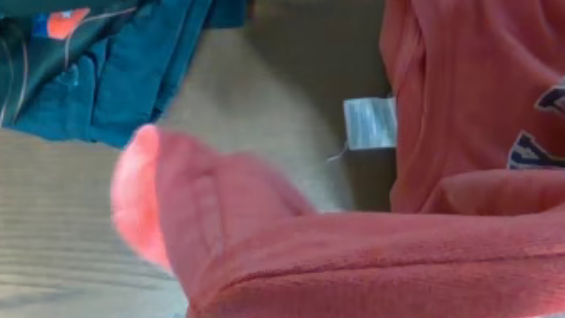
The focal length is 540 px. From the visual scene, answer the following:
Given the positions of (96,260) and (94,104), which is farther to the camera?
(96,260)

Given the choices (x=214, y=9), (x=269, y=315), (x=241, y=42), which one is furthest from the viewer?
(x=241, y=42)

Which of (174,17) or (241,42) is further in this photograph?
(241,42)

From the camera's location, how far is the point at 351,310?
10.4 cm

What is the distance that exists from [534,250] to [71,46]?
0.263 m

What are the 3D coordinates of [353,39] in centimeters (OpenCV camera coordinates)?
(4.5, -7.8, 36.0)

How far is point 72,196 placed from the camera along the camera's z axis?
1.228 feet

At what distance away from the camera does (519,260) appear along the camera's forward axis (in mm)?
107

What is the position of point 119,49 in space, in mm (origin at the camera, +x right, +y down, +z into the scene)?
(-98, -66, 316)

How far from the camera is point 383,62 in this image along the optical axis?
35.9 cm

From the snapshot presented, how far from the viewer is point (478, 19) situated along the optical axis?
0.343 m

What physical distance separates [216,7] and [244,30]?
3.4cm

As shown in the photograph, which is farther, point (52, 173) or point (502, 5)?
point (52, 173)

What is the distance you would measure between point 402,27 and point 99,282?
265 mm

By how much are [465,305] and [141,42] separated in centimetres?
25.6

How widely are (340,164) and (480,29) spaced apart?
0.385 ft

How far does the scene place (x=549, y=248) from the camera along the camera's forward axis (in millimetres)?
107

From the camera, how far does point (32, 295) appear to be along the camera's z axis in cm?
37.5

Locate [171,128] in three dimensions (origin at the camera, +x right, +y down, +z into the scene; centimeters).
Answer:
(-7.7, -2.1, 36.7)

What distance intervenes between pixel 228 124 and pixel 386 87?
10.6 centimetres

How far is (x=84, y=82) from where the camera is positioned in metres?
0.312

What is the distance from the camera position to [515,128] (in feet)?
1.113

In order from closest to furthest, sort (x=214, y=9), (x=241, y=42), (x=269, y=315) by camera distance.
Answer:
(x=269, y=315)
(x=214, y=9)
(x=241, y=42)
